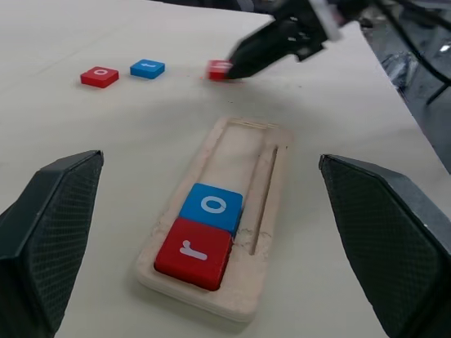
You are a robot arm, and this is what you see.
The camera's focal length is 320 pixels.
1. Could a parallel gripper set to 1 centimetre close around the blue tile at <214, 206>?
no
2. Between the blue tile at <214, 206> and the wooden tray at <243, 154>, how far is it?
7.6 centimetres
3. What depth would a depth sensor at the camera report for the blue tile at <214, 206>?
18.5 centimetres
